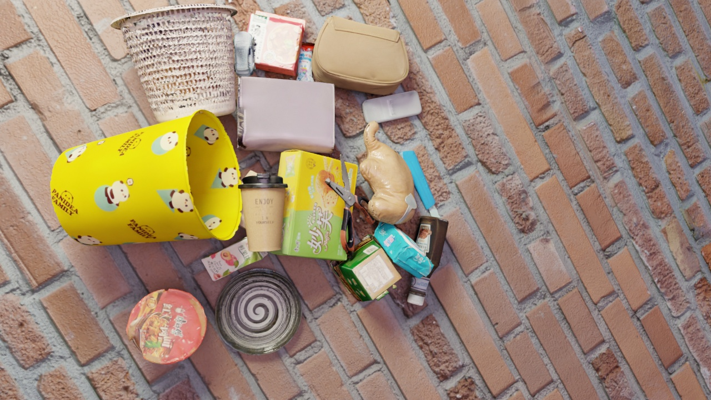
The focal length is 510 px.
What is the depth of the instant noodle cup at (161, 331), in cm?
98.0
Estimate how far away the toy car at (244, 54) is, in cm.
102.4
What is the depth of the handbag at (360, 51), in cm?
109.8
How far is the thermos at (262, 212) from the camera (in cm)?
95.8
